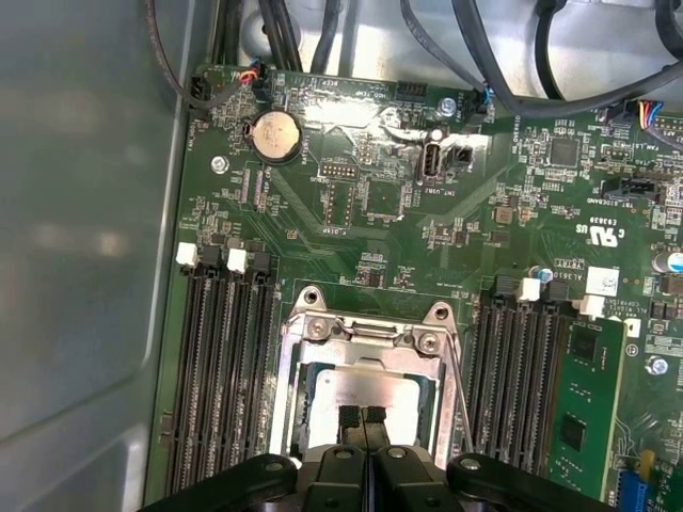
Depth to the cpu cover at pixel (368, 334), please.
about 17.5 centimetres
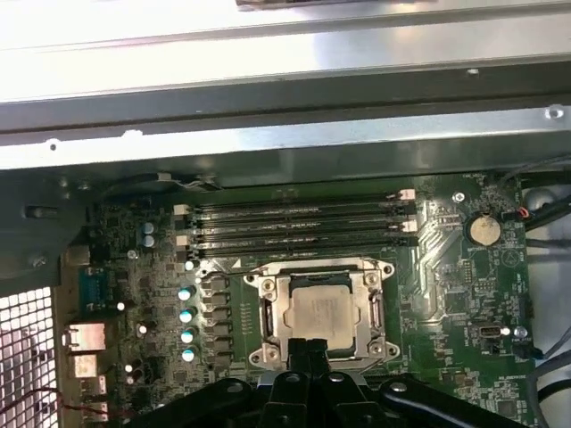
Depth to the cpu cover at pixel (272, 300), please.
about 24.1 centimetres
